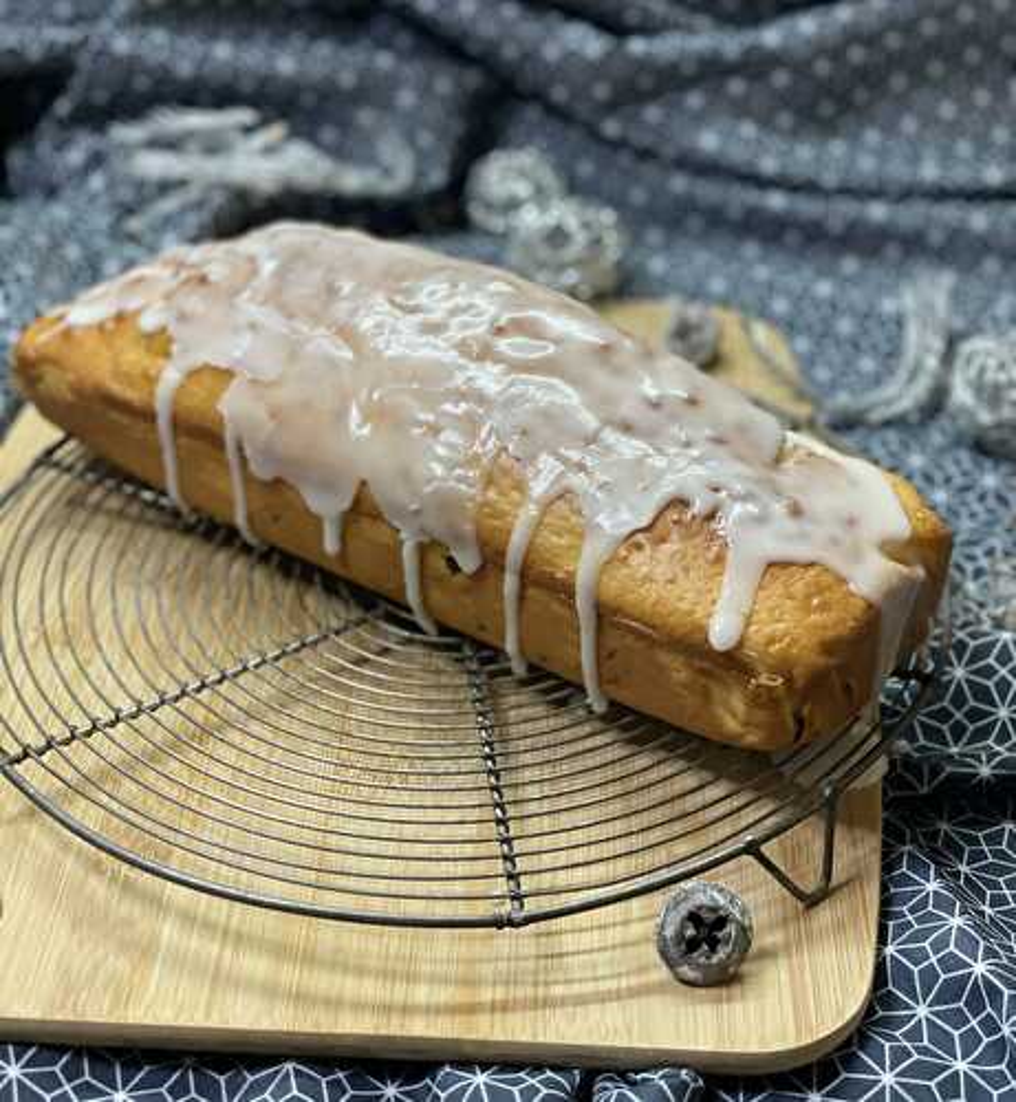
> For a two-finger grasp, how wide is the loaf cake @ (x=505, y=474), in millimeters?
102
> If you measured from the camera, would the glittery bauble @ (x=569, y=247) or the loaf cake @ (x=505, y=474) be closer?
loaf cake
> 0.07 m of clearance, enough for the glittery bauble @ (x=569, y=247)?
Yes.
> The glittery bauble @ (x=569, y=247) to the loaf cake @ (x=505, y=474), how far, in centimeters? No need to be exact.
23
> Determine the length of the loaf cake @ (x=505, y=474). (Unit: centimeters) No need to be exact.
27
